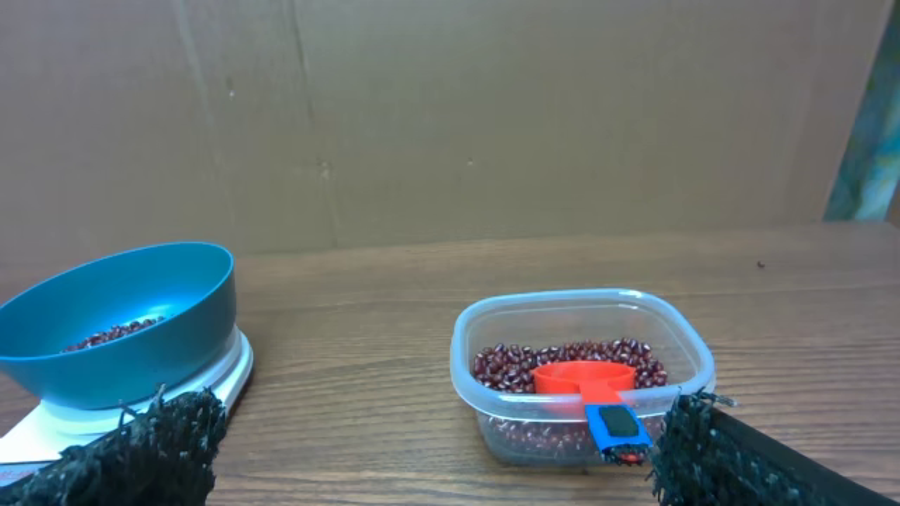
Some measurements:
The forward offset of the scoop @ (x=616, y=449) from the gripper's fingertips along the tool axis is 64 millimetres.
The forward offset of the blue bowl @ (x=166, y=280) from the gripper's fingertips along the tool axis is 305 millimetres.
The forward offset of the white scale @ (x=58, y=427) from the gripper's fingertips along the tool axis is 167 millimetres.
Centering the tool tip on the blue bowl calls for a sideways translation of 267 millimetres left.
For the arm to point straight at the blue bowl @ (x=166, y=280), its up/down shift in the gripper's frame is 132 millimetres down.
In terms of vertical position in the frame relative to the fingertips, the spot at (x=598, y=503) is further down.
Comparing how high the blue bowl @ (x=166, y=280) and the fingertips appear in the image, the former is higher.
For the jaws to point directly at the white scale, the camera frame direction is down.
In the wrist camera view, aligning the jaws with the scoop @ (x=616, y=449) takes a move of 69 millimetres right and 80 millimetres down.
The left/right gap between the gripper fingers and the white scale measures 277 millimetres left.
